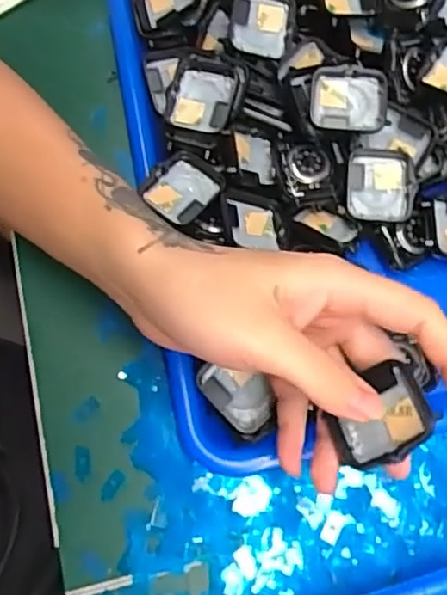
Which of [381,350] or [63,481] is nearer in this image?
[381,350]

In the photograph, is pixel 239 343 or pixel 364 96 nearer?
pixel 239 343

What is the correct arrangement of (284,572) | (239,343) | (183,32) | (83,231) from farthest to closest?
(183,32), (284,572), (83,231), (239,343)

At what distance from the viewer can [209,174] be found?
359 millimetres

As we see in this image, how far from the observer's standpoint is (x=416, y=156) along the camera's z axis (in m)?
0.363

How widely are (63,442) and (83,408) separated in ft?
0.065

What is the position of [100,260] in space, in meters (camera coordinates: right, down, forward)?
(-0.057, -0.018, 0.295)

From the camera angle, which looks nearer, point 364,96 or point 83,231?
point 83,231

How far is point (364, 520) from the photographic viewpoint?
0.342 m

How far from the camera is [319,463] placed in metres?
0.289

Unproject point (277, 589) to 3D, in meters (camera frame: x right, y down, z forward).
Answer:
(0.028, 0.147, 0.338)

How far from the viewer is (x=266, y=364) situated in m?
0.256

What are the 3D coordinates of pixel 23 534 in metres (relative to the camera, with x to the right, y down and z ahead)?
(-0.138, 0.163, 0.459)

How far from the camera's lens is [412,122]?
0.357m

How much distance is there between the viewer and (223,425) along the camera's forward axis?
1.091 ft

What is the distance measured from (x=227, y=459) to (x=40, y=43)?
297 millimetres

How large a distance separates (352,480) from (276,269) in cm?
14.1

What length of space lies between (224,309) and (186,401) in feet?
0.304

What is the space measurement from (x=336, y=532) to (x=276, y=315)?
0.147 m

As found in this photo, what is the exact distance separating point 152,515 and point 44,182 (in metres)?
0.181

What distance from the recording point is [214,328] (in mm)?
258

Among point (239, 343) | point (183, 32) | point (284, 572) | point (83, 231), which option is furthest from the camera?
point (183, 32)

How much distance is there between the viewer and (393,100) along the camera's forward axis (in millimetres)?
356
